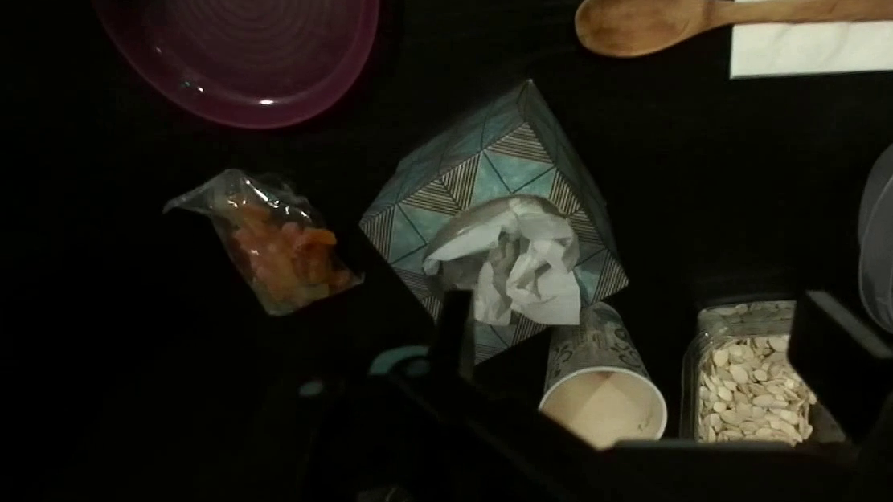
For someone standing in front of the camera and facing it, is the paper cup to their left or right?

left

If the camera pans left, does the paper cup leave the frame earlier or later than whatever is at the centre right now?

earlier

